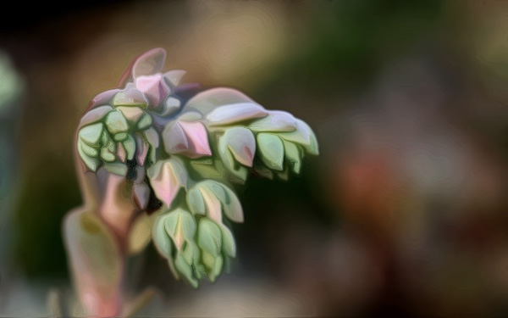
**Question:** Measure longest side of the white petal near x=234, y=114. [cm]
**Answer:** 1.1

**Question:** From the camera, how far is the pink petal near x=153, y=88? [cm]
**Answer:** 15.9

